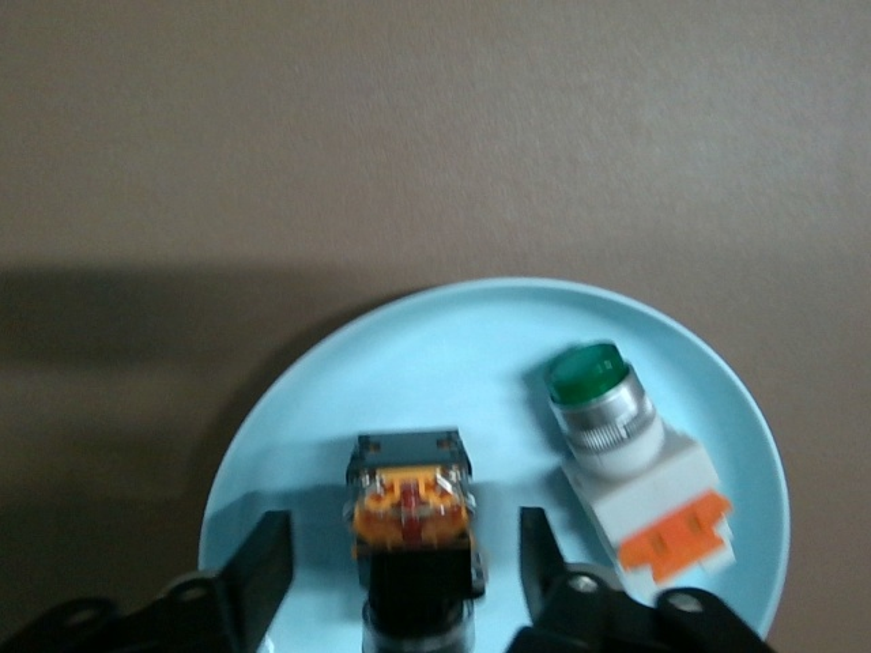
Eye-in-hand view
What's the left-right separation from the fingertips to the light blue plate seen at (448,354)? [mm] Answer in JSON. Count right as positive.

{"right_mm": 13}

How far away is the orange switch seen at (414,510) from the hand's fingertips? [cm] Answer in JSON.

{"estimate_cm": 2.8}

